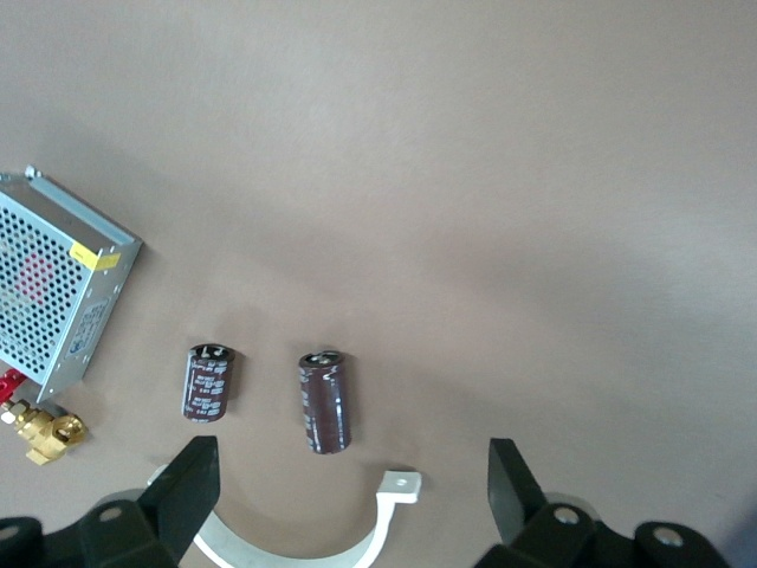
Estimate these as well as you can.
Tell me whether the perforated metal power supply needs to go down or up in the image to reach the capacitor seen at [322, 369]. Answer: down
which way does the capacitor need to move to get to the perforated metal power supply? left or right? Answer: left
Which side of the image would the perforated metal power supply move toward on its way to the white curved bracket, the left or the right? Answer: right
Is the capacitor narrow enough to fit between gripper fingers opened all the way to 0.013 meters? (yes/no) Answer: No
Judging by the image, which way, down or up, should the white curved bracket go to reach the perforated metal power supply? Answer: up
